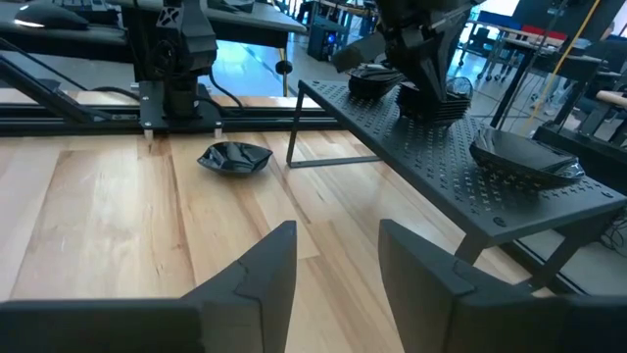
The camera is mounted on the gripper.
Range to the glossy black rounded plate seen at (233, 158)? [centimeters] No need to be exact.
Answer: 45 centimeters
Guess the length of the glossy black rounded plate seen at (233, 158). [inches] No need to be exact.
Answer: 4 inches
